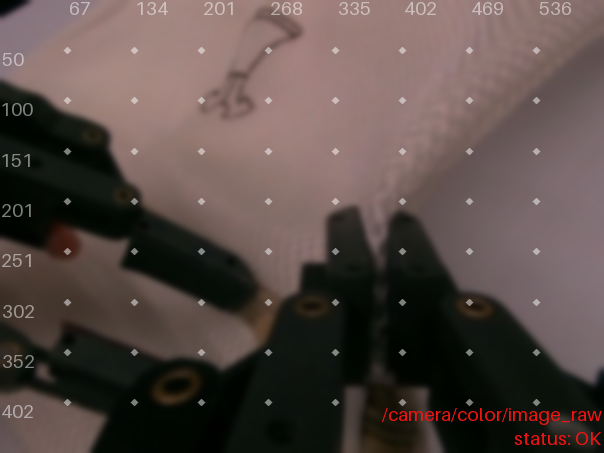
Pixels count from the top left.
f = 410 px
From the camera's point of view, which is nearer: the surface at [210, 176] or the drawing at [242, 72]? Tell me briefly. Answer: Pretty sure it's the surface at [210, 176].
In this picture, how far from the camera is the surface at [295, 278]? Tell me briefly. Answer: The surface at [295, 278] sits about 131 mm away.
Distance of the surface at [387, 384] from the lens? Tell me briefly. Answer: About 84 mm.
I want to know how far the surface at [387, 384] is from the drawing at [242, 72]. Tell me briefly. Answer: Roughly 209 mm.
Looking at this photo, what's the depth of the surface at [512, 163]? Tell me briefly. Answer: 175 mm or so.
